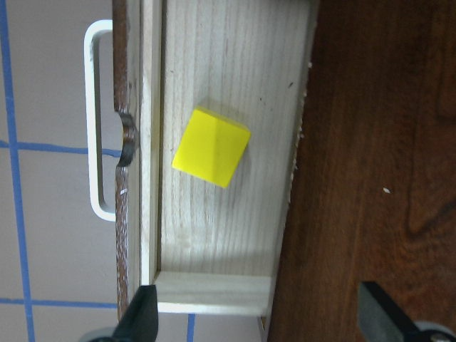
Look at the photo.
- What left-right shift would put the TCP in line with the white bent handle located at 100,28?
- 109mm to the left
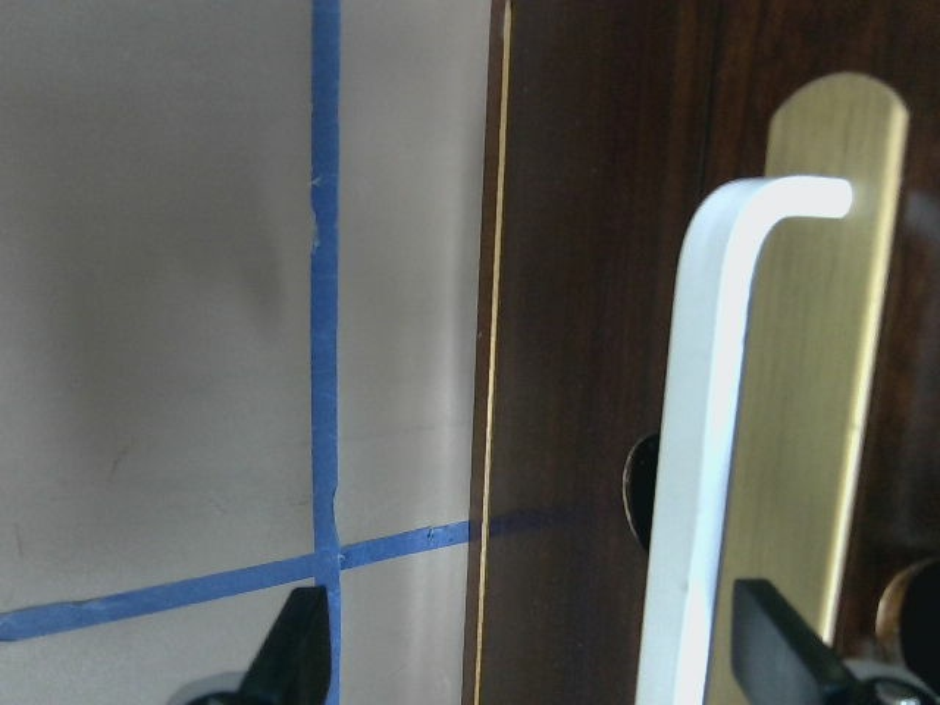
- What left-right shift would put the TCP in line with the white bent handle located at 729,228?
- 35mm to the right
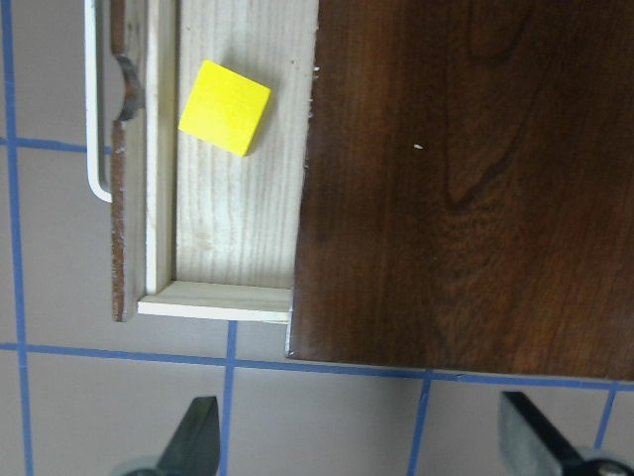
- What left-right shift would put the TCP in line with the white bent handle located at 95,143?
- 177mm to the left
